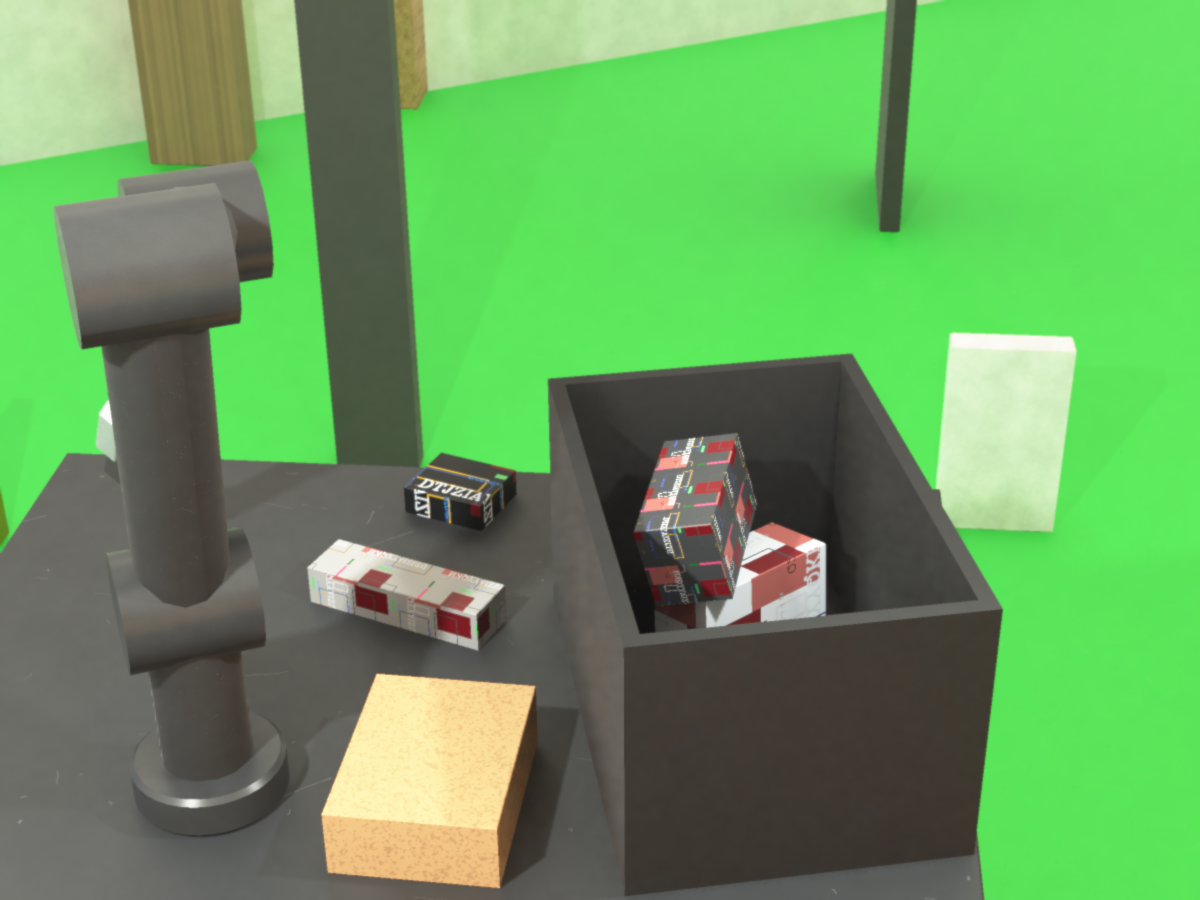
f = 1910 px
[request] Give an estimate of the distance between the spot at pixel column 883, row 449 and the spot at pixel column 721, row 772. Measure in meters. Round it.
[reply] 0.3 m.
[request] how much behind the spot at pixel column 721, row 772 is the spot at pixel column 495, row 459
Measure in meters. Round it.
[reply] 2.0 m.
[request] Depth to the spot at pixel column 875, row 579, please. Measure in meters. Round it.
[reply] 1.6 m.
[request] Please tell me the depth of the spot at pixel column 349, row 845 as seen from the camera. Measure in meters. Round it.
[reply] 1.4 m.
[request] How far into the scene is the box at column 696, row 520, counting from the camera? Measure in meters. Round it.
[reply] 1.4 m.
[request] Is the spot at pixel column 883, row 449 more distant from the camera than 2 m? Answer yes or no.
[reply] No.
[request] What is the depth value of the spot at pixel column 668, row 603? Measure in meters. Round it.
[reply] 1.5 m.
